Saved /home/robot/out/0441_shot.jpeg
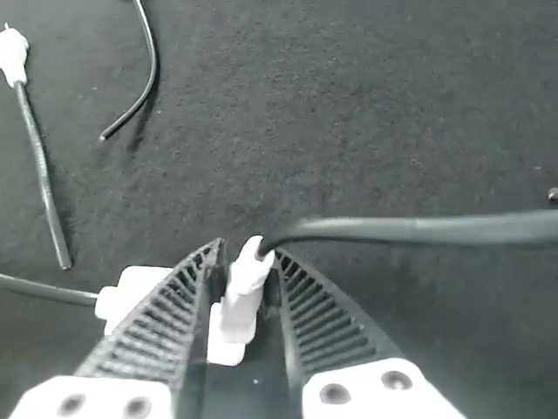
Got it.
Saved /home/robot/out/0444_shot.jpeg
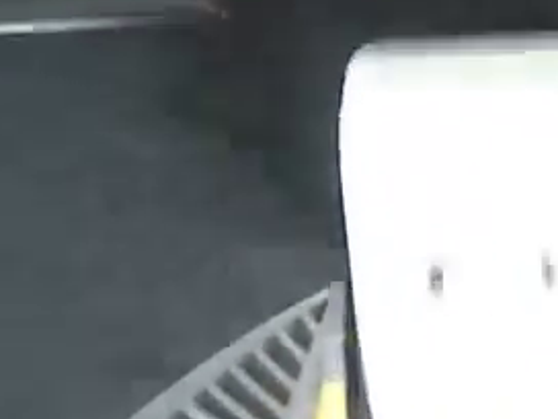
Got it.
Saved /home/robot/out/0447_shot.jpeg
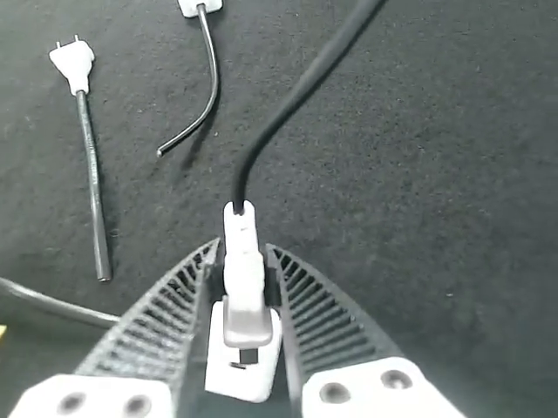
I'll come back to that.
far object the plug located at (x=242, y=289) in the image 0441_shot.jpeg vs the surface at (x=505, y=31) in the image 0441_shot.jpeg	The surface at (x=505, y=31) in the image 0441_shot.jpeg.
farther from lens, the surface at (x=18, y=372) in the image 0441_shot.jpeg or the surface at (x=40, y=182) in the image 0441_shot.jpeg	The surface at (x=40, y=182) in the image 0441_shot.jpeg.
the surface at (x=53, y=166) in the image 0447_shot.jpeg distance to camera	21.2 centimetres.
